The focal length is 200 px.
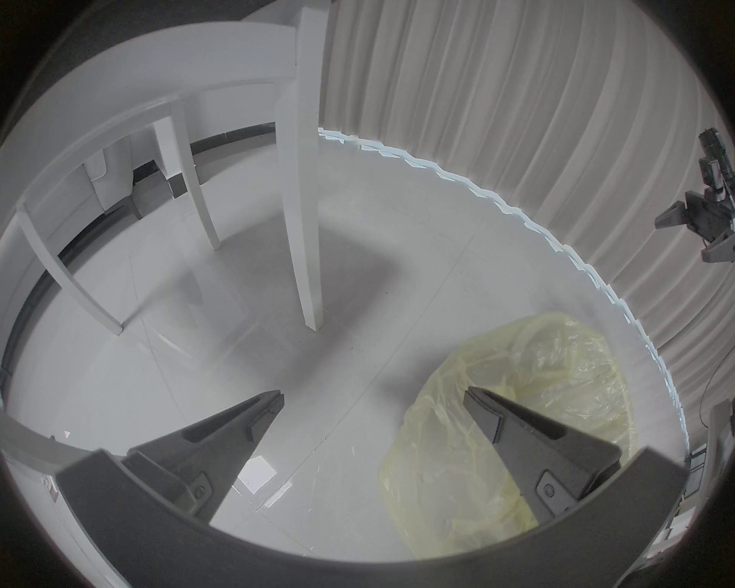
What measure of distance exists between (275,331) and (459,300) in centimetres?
42.0

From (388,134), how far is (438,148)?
35.0 cm

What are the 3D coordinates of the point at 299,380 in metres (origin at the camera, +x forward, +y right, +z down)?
(0.305, -0.115, 0.142)

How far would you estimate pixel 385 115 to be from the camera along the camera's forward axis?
3.386 ft

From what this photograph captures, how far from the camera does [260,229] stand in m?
0.51

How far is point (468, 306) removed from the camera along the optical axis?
1.504ft

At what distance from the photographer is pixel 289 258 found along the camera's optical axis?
0.46 metres

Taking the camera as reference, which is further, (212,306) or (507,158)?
(507,158)

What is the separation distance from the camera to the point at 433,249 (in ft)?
1.86

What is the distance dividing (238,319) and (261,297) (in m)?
0.07

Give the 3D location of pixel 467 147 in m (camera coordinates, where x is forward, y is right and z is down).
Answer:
(0.898, 0.566, -0.843)

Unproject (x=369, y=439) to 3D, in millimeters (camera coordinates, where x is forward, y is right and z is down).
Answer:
(267, 2, 224)

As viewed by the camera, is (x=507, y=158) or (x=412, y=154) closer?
(x=507, y=158)

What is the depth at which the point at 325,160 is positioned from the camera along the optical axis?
3.052ft

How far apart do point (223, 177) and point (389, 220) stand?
2.661 feet

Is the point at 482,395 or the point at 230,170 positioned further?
the point at 230,170

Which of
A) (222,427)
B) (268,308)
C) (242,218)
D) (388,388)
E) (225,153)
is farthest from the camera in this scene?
(225,153)

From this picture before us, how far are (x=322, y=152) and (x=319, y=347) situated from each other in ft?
3.86

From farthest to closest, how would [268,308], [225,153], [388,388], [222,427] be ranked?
[225,153] → [268,308] → [388,388] → [222,427]

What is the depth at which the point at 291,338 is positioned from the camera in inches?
13.66

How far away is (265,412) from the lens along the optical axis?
0.07 metres

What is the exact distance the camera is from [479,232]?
27.57 inches

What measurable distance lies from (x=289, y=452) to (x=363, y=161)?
1.25 m
